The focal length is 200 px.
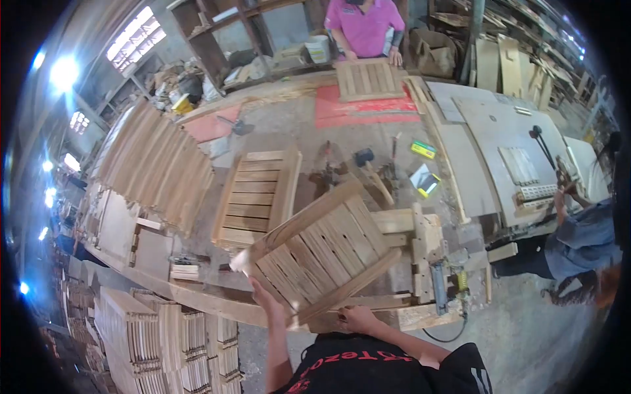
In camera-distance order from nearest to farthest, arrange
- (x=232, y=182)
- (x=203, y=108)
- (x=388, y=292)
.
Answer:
1. (x=388, y=292)
2. (x=232, y=182)
3. (x=203, y=108)

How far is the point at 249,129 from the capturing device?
4.032 feet

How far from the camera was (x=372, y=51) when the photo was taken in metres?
1.064

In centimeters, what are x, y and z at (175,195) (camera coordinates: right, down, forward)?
(-77.0, -1.6, 87.3)

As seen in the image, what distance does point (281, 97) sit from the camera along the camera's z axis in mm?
1339

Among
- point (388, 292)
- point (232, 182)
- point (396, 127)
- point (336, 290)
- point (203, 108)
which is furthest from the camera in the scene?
point (203, 108)

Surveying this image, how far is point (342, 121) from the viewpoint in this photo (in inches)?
44.54

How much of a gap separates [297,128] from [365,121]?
1.317 feet

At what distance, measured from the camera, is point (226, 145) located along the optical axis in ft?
3.906

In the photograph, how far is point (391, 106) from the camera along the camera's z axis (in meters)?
1.095

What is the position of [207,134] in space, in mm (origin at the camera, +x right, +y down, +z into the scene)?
(-863, -486, 1311)

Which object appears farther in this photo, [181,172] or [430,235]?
[181,172]

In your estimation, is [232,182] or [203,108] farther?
[203,108]

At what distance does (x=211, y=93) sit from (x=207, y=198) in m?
3.225

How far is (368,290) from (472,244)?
52.0 cm

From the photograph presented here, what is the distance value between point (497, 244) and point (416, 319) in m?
1.063

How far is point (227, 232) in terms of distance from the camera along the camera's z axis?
2.387 ft

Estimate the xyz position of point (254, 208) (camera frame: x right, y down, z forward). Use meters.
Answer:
(-0.248, 0.037, 0.733)

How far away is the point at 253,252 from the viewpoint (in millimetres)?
533

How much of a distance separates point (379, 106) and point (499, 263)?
1.500 meters

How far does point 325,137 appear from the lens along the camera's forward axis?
1090mm

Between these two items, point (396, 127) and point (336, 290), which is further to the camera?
point (396, 127)

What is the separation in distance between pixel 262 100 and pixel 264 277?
130.2cm
